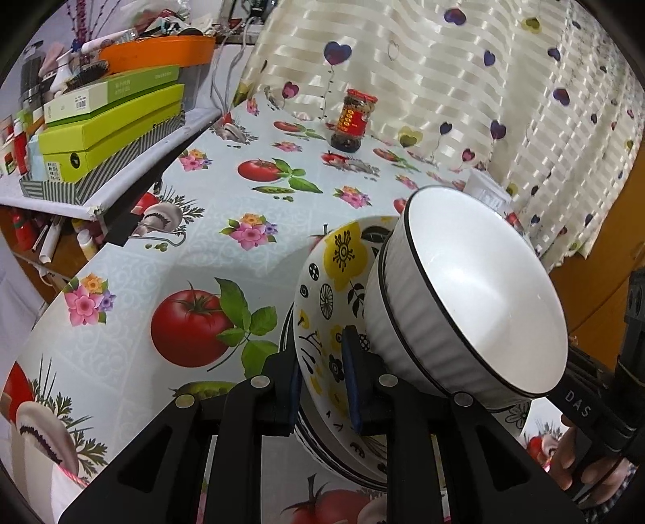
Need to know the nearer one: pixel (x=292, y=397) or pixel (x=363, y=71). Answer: Pixel (x=292, y=397)
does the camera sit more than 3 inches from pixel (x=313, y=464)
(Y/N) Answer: Y
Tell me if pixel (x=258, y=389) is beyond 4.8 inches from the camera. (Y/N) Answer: N
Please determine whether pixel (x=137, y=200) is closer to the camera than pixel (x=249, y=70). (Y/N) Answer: Y
